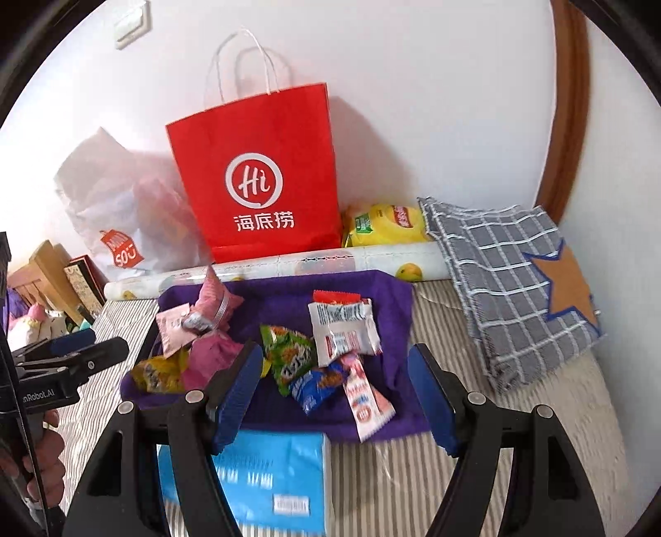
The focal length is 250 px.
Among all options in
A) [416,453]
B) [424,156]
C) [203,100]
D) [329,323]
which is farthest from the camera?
[424,156]

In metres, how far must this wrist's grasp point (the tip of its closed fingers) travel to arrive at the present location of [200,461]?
0.09

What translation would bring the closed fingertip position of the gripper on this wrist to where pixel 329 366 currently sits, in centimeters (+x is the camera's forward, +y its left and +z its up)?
(11.9, 0.8, -5.0)

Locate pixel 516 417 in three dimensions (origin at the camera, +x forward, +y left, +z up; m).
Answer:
(0.062, -0.062, -0.047)

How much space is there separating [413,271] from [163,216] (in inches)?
15.98

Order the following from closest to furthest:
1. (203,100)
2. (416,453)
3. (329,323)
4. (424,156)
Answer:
1. (416,453)
2. (329,323)
3. (203,100)
4. (424,156)

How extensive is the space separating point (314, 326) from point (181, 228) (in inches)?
11.92

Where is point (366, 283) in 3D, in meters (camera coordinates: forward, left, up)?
(0.335, -0.040, -0.003)

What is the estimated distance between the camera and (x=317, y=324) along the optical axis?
266mm

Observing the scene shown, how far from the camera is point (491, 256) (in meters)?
0.33

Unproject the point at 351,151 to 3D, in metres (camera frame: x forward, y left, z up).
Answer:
(0.391, -0.025, 0.217)

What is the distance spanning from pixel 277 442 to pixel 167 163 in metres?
0.48

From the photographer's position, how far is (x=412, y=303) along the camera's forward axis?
0.32m

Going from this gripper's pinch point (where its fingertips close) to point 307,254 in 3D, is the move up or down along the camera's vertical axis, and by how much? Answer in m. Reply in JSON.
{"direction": "up", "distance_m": 0.073}

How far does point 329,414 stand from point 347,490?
0.272 ft

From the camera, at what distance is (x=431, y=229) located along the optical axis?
1.319ft

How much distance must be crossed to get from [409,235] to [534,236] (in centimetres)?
23.3

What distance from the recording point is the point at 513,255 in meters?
0.33

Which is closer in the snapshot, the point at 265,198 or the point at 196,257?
the point at 265,198

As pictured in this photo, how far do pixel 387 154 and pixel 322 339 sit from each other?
325 mm

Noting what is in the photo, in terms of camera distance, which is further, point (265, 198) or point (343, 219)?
point (343, 219)

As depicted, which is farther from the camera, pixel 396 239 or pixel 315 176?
pixel 396 239

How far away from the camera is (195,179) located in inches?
12.09

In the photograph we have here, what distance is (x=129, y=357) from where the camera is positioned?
28.9cm

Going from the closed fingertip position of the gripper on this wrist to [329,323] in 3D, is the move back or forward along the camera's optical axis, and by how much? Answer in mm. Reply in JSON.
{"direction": "forward", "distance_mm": 135}

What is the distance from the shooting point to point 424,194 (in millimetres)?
444

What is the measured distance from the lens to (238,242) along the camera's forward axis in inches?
15.25
